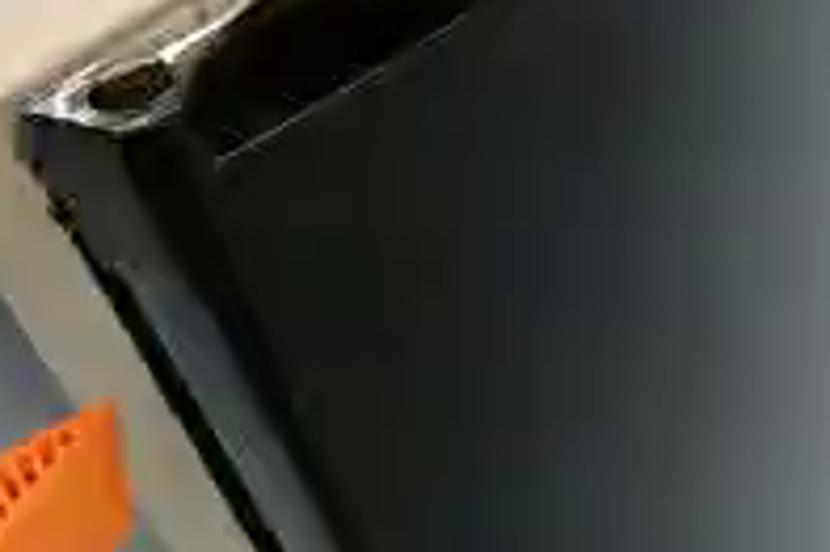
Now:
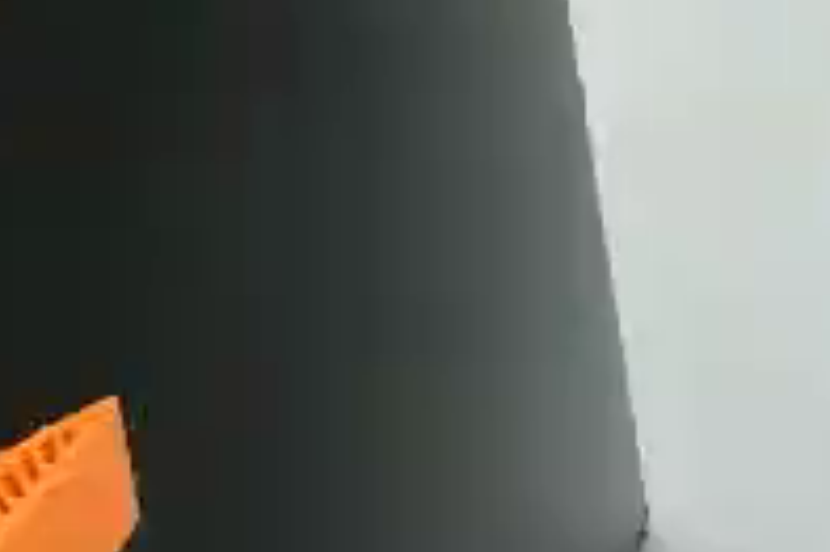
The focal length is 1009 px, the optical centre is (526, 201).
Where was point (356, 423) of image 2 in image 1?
[718, 454]
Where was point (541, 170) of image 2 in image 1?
out of view
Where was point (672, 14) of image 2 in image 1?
out of view
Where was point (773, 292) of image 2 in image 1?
out of view
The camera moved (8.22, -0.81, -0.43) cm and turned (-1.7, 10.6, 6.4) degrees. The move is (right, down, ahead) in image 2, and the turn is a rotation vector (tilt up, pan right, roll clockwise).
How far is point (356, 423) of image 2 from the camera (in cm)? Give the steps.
Match in image 1: (718, 454)
Lens distortion: small
Without the rotation = (718, 454) rotated by (1.7, -10.6, -6.4) degrees = (553, 406)
Disparity in x = 553 - 356 = 197 px
Pixels from centre = 553 - 526 = 27 px
Depth = (focal length * move right - pixels from centre * move ahead) / disparity = (1009 * 8.22 - 27 * (-0.43)) / 197 = (8293.98 - (-11.61)) / 197 = 8305.59 / 197 = 42.2 cm
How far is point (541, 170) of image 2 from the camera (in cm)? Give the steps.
Match in image 1: out of view, so can't triangulate
Estimated depth ≈ 59.4 cm
